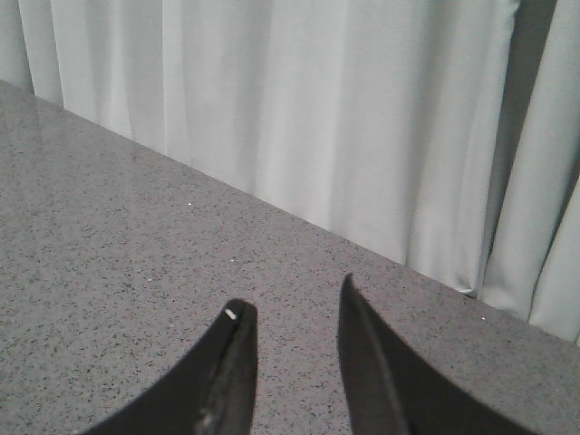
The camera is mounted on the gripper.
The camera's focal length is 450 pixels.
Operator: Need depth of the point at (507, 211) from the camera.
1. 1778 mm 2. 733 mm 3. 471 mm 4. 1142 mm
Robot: 3.
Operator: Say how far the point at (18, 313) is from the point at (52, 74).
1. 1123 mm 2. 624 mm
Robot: 2.
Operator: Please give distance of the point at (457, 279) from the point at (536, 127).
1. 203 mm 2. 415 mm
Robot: 1.
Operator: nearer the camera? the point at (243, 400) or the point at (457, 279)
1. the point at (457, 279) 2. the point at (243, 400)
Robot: 2.
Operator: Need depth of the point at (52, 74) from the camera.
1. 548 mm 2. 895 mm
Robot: 2.
